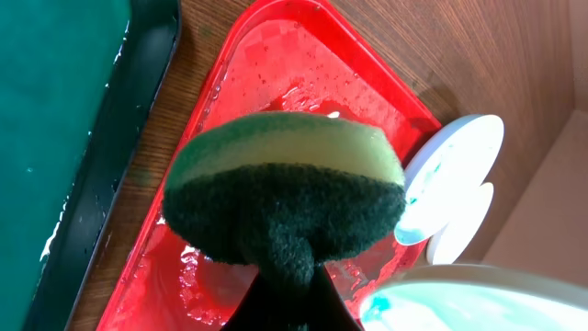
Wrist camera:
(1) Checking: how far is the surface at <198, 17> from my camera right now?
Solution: 0.145 m, roughly.
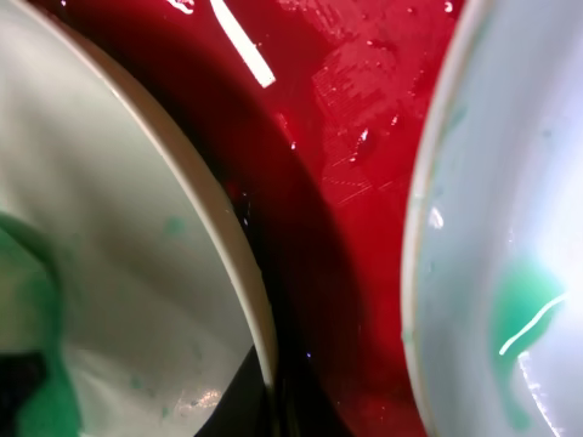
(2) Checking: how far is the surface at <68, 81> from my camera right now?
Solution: 0.092 m, roughly.
